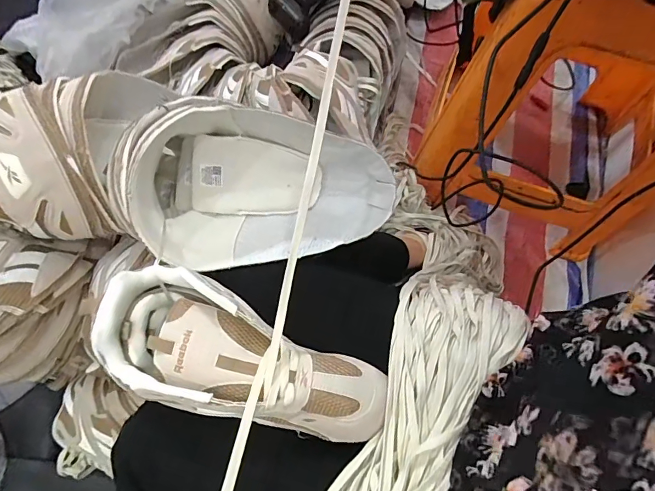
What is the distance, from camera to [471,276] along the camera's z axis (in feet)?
2.25

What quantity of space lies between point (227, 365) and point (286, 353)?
5.3 centimetres

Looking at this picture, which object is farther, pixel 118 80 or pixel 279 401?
pixel 118 80

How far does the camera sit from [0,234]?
0.43 meters

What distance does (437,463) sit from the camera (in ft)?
1.15

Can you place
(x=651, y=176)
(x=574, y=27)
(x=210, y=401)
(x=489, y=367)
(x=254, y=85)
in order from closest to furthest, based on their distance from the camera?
(x=210, y=401) → (x=489, y=367) → (x=574, y=27) → (x=651, y=176) → (x=254, y=85)

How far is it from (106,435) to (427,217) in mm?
585

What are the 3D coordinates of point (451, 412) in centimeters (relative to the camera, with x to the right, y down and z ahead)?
(11.0, 14.8, 36.8)

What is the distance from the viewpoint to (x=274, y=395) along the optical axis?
35.9 cm

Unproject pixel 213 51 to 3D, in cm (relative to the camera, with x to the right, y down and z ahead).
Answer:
(-20.4, -34.5, 73.9)

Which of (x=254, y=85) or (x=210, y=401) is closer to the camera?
(x=210, y=401)

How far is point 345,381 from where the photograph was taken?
1.221 ft

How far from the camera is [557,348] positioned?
15.10 inches

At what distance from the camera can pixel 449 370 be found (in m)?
0.38

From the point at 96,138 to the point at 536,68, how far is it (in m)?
0.55

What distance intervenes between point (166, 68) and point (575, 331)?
72.8 centimetres

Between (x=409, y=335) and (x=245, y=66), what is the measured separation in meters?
0.56

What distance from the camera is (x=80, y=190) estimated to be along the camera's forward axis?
43.9 centimetres

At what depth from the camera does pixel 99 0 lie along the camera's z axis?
0.68 meters

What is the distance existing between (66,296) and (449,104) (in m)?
0.59

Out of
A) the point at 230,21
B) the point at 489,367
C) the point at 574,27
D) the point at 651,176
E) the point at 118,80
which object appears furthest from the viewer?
the point at 230,21

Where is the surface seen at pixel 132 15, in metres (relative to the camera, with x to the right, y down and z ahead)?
(-0.342, -0.404, 0.729)

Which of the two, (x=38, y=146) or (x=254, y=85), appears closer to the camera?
(x=38, y=146)
